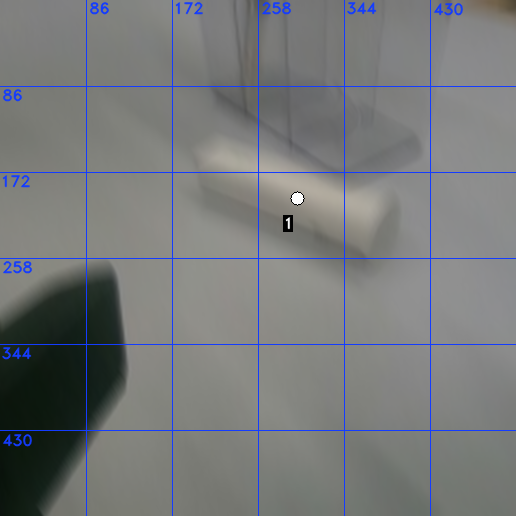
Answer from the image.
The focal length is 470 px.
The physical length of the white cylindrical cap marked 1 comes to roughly 9.0 cm.
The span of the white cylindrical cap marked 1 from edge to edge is 2.4 cm.
